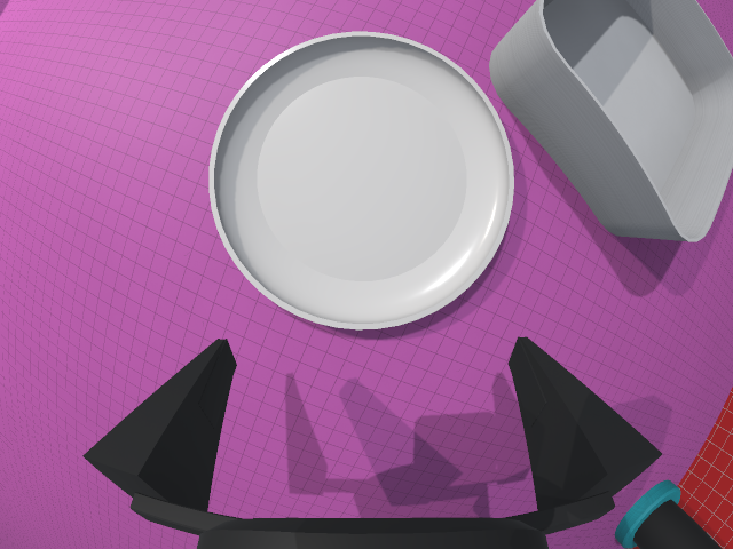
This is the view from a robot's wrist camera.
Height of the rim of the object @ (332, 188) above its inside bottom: 0.5 in
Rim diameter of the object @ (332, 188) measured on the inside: 5.6 in
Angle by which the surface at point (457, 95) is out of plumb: 63 degrees
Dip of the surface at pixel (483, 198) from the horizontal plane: 21 degrees
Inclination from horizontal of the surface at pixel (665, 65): 0 degrees
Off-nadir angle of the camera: 8 degrees
